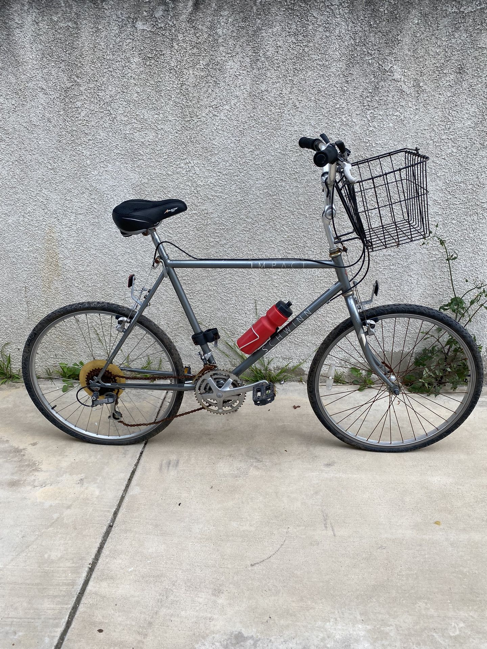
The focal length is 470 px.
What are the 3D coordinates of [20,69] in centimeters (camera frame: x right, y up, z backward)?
(-129, 149, -275)

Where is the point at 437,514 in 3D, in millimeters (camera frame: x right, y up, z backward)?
(866, -848, -2115)

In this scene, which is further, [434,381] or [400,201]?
[434,381]

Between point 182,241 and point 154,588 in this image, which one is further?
point 182,241

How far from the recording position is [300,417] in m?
2.89

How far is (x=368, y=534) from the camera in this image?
202 cm

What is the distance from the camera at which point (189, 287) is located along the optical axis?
121 inches

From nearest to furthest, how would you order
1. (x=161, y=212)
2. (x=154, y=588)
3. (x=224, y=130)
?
(x=154, y=588)
(x=161, y=212)
(x=224, y=130)

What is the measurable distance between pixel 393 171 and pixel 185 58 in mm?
1503

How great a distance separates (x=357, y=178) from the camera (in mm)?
2826

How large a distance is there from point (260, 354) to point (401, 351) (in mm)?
1182

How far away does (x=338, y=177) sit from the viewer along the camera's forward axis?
2.82m

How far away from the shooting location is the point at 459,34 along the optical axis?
2568 mm

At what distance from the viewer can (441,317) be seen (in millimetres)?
2330

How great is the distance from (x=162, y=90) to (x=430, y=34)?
1.50 m

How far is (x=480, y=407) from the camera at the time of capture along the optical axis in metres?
2.94

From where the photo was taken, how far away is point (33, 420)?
2898mm

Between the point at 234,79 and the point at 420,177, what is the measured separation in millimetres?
1257

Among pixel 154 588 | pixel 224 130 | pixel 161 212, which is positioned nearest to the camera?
pixel 154 588

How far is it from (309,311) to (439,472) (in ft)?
3.42

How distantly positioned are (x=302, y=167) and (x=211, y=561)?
7.00 ft

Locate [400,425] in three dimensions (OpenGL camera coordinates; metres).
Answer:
(0.93, -0.59, -2.79)
